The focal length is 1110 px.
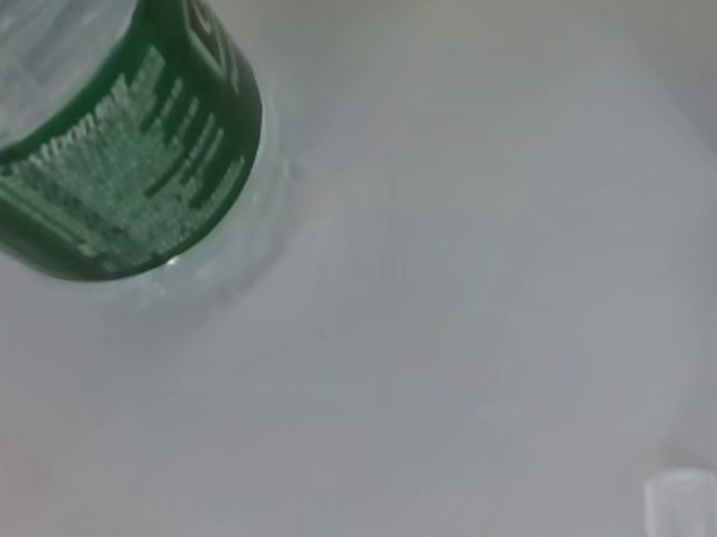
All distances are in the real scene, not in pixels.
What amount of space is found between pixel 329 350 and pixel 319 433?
0.055ft

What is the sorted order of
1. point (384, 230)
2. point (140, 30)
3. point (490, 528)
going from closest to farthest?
point (140, 30) < point (490, 528) < point (384, 230)

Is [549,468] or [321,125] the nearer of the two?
[549,468]

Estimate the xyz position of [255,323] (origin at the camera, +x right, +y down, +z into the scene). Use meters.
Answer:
(-0.021, 0.011, 0.232)

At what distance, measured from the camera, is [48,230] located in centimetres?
18.4

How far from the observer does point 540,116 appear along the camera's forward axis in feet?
0.76

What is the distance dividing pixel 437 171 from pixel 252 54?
0.05 m

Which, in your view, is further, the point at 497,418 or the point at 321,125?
the point at 321,125

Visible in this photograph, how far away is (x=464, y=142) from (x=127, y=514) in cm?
10.1

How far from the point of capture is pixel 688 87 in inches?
8.87

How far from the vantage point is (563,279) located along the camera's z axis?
0.718 feet

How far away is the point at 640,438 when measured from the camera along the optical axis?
20.5 centimetres

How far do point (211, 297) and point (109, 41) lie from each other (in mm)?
84

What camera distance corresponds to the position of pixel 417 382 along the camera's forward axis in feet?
0.72

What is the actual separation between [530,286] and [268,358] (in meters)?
0.06

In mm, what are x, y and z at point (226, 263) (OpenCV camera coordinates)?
(-27, -1, 233)

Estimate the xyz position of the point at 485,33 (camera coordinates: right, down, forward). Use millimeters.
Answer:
(28, -52, 241)

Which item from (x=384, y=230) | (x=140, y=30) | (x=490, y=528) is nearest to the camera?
(x=140, y=30)

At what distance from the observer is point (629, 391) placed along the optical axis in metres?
0.21

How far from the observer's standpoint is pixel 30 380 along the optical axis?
24.0 cm

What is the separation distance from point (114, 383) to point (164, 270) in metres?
0.04

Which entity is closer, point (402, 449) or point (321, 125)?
point (402, 449)

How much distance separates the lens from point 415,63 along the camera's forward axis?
243 mm
